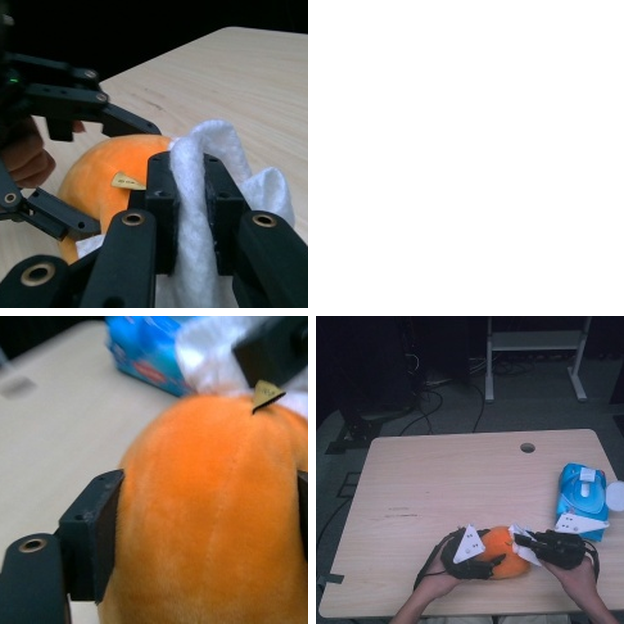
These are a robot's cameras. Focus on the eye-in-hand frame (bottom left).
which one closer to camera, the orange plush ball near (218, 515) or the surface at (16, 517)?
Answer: The orange plush ball near (218, 515) is closer to the camera.
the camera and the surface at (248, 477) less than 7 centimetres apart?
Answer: No
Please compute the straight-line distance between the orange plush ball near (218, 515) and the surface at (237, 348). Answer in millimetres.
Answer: My estimate is 59 millimetres.
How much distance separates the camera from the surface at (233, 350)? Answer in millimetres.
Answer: Its depth is about 97 millimetres.
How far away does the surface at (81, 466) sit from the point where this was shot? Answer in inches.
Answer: 10.8 inches.
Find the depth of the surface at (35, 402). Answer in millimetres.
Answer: Roughly 388 millimetres from the viewpoint.
